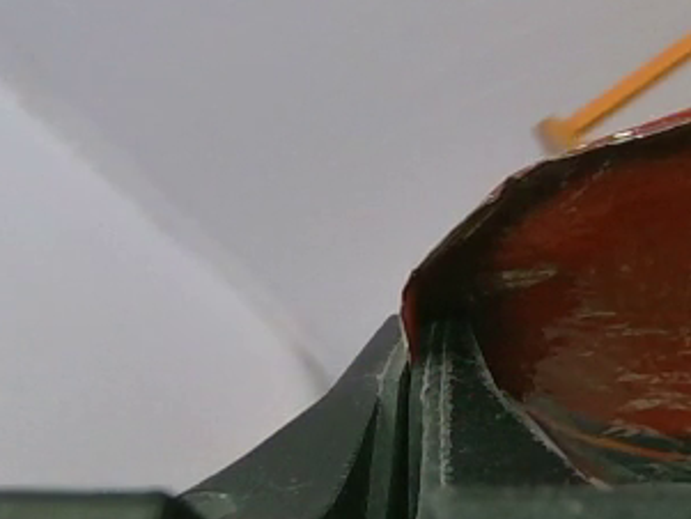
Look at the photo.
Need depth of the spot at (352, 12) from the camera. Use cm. 67.0 cm.
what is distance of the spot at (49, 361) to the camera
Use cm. 57.5 cm.
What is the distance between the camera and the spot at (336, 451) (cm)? 8.9 cm.
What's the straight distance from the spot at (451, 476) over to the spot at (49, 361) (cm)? 53.1 cm.
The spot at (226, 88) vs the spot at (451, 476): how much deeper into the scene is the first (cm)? 62.8 cm.
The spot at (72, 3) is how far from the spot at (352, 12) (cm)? 19.7 cm.
